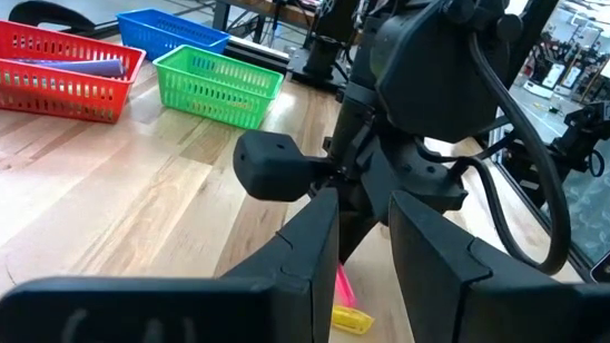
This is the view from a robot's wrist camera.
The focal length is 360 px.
Prompt: I'd like the distance from the camera to the yellow marker at (353, 321). [metres]
Response: 0.267 m

Prompt: I'd like the distance from the camera to the red tray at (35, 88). [metres]
Response: 0.353 m

Prompt: Where is the yellow marker at (353, 321) vertically relative to where my hand is pointing, in the wrist camera image, in metres?
Response: down by 0.157 m

Prompt: Determine the left-right offset of the red tray from the fingertips. [metres]
Response: left by 0.310 m

